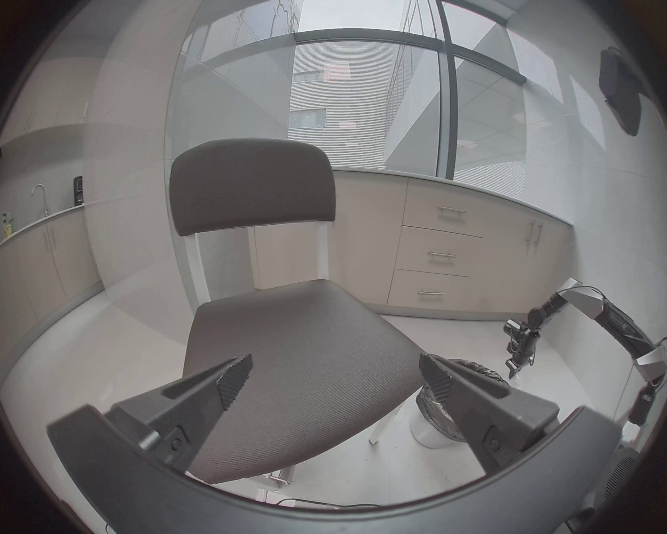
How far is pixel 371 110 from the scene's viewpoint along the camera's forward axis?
1030 mm

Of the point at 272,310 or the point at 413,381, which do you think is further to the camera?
the point at 272,310

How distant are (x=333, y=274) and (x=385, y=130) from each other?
1.09 m

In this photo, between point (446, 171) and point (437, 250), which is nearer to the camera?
point (437, 250)

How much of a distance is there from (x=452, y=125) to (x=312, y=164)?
4.014ft

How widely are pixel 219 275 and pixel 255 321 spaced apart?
546mm

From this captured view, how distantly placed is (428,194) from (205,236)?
0.96m

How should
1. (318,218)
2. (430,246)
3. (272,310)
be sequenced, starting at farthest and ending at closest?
(430,246)
(318,218)
(272,310)

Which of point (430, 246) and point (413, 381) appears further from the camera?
point (430, 246)

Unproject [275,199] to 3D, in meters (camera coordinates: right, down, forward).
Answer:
(-0.129, -0.151, 0.376)

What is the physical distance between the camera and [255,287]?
1.07 meters

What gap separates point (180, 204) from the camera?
0.922 ft

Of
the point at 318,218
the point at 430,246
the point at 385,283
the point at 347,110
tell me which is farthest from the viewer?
the point at 347,110

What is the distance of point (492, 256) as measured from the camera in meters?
0.77

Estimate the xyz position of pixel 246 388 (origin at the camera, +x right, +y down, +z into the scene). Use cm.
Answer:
(-11.4, 15.9, 19.3)

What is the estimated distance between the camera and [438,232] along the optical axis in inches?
30.79

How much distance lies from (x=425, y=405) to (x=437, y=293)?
66.2 centimetres

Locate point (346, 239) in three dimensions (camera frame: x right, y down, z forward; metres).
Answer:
(0.064, -0.136, 0.868)

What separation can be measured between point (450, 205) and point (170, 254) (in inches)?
45.42

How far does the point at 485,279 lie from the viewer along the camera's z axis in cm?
82.9

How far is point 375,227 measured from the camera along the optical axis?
0.83 metres

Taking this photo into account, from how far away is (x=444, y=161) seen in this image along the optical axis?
3.321 feet

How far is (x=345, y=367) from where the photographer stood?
236 mm
